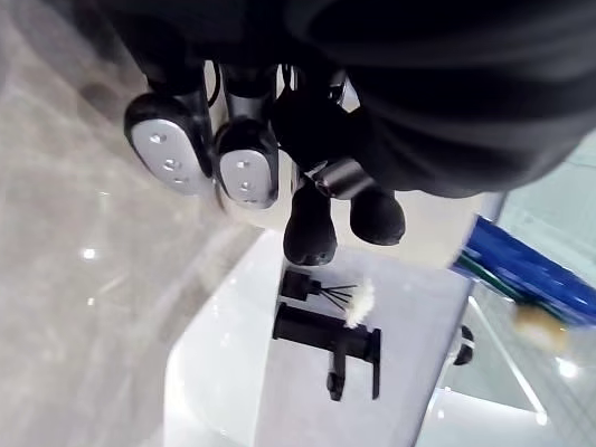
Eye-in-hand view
So how far away from us is the surface at (48, 176) in this picture? In inches, please. Answer: Roughly 2.7 in from the viewpoint.
camera to the surface at (170, 444) distance pls
In inches, please. Answer: Around 6.9 in.
Any idea how far the surface at (48, 176) is from the surface at (170, 444)? In inches, please. Answer: Roughly 6.5 in in a straight line.
distance from camera to the surface at (226, 149)? In inches, please. Answer: Looks like 3.6 in.
Estimate the true distance between the surface at (104, 97) and the surface at (226, 149). In inches, please. Answer: Just about 1.2 in.
Give the depth of the surface at (30, 298) relative to the camera. In inches, please. Answer: About 2.7 in.
